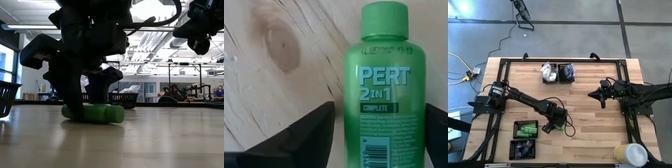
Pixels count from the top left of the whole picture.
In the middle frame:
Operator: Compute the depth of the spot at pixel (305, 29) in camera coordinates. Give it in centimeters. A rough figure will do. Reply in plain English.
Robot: Looks like 11cm.
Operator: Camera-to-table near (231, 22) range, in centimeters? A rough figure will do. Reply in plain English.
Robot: The depth is 12cm.
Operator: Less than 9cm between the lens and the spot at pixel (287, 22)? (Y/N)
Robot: N
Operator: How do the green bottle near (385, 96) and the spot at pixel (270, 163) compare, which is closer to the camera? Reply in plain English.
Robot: The spot at pixel (270, 163) is nearer.
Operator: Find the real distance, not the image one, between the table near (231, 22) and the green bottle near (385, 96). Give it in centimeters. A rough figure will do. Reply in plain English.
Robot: About 9cm.
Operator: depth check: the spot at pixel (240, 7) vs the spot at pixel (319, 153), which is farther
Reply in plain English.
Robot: The farther one is the spot at pixel (240, 7).
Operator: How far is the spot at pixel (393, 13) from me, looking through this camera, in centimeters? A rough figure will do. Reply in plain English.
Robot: Depth: 9cm.
